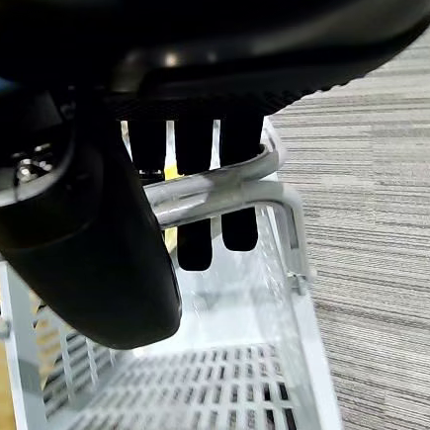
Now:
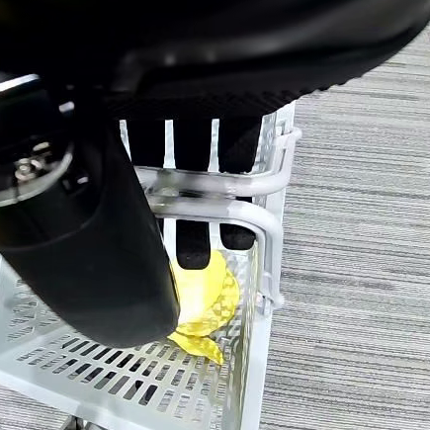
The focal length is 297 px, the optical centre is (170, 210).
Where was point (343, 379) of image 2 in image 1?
out of view
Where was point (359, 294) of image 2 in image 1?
out of view
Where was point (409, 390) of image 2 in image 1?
out of view
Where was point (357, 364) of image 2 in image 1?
out of view
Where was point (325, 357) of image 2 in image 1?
out of view
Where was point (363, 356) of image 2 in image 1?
out of view
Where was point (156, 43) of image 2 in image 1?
on the gripper
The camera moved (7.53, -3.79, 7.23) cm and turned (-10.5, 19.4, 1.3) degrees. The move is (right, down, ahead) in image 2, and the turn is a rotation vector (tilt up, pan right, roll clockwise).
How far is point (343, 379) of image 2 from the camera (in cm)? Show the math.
Match in image 1: out of view, so can't triangulate
Depth ≈ 52.8 cm
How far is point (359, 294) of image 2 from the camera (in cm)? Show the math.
Match in image 1: out of view, so can't triangulate
Depth ≈ 58.4 cm
